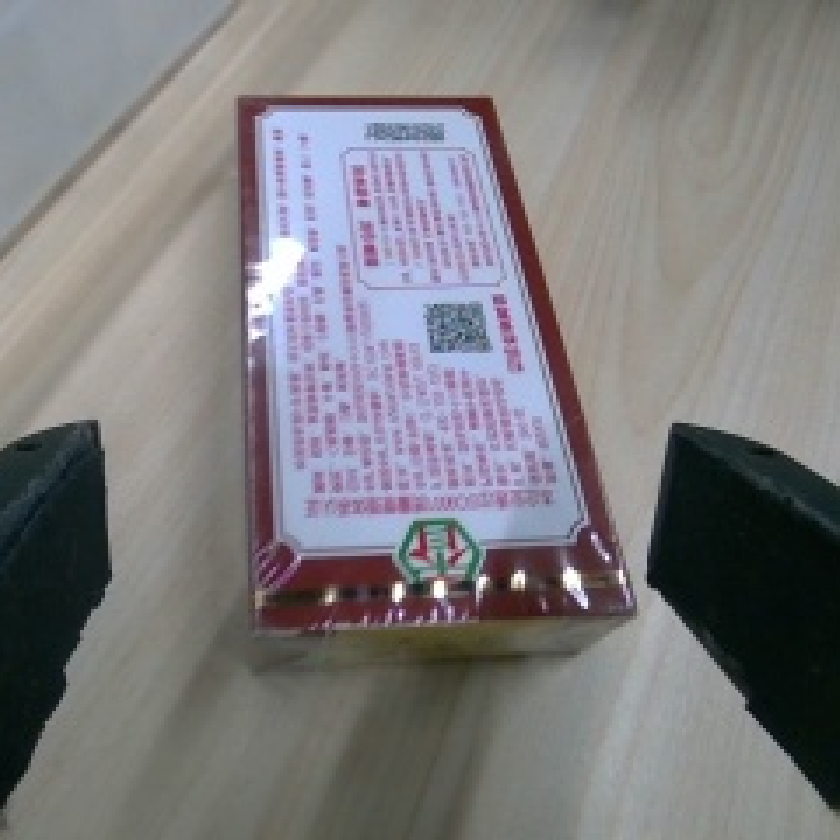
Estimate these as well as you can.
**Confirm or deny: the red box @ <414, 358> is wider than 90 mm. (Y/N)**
N

